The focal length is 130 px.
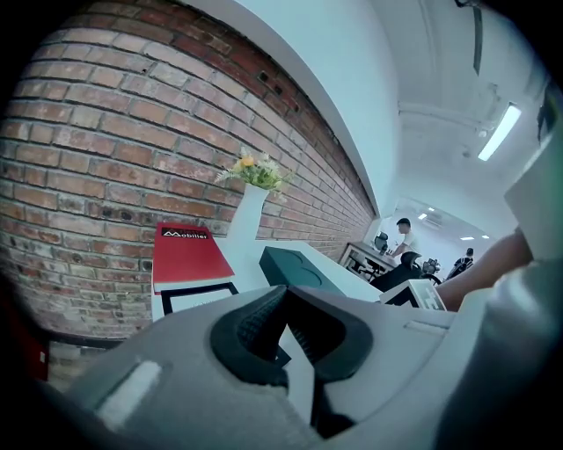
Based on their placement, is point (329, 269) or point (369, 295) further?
point (329, 269)

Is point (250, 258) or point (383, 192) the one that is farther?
point (383, 192)

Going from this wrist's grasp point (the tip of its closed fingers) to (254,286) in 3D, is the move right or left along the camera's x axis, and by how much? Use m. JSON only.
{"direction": "left", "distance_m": 0.083}

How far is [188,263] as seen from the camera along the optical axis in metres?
0.248

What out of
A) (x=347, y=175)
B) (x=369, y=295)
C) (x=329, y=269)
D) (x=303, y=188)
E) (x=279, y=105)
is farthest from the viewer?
(x=347, y=175)

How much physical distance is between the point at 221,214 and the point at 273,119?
1.369 feet

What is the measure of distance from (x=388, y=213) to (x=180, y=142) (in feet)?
11.435

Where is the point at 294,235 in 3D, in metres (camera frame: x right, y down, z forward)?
(0.068, 0.083, 0.837)

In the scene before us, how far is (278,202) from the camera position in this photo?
0.633 meters

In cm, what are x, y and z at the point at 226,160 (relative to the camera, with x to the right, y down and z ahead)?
(-19.1, -21.0, 40.2)

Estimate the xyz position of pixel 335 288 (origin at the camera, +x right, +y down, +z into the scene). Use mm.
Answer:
(141, 180, 326)

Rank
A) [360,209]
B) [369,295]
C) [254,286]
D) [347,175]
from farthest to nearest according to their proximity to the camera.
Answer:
[360,209]
[347,175]
[369,295]
[254,286]

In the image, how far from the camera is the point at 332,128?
601mm

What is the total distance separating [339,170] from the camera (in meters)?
0.900

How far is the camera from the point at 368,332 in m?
0.040

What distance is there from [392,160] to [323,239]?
1.557m

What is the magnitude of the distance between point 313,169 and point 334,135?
280 millimetres

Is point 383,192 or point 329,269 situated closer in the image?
point 329,269

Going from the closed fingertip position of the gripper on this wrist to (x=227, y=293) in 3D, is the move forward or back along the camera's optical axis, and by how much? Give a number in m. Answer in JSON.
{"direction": "forward", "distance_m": 0.142}

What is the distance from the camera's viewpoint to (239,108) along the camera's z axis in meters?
0.346

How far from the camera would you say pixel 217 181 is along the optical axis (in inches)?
16.20

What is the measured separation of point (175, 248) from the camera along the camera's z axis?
0.266 metres

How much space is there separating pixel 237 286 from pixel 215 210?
0.924 ft

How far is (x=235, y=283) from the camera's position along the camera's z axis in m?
0.303

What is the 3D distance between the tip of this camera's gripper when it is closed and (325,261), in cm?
65.8

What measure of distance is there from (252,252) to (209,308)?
0.446 meters

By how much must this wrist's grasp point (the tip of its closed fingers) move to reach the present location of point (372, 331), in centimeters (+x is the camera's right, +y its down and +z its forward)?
(2.9, -0.8, -7.0)
